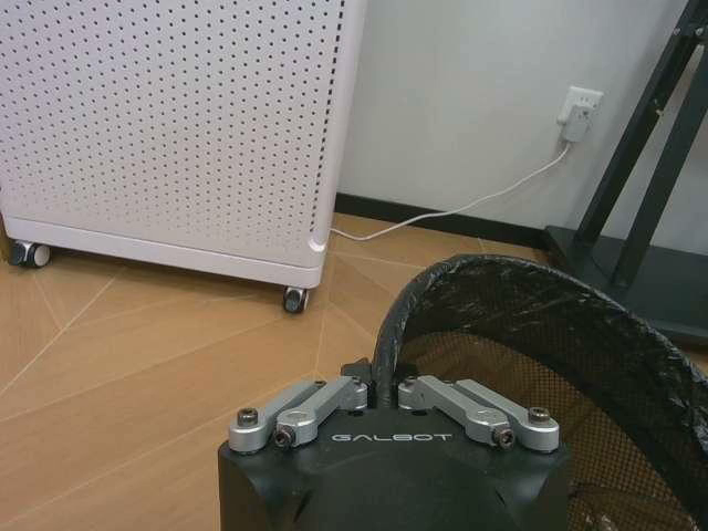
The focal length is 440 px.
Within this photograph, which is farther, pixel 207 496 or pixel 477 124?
pixel 477 124

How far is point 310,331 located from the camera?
0.775 meters

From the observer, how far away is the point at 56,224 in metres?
0.739

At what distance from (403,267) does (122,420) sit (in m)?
0.666

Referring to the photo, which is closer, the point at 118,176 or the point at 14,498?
the point at 14,498

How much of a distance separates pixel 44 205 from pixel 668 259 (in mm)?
1414

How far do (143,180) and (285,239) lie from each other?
0.244 metres

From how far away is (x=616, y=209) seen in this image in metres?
1.199

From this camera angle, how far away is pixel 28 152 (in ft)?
2.220

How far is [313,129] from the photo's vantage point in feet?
2.101

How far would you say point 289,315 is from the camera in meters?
0.801

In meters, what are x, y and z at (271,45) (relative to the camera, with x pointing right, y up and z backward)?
(-0.115, 0.307, -0.585)

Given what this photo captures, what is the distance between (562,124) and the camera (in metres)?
1.085

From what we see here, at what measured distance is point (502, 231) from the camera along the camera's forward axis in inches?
48.96

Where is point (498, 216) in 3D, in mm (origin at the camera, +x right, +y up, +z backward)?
(401, 158, -1227)

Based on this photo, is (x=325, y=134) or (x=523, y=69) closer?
(x=325, y=134)

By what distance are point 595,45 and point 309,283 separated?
0.867 metres

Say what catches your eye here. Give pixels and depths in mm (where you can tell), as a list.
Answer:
- wall socket (582, 100): 1049 mm
- white cable (440, 214)
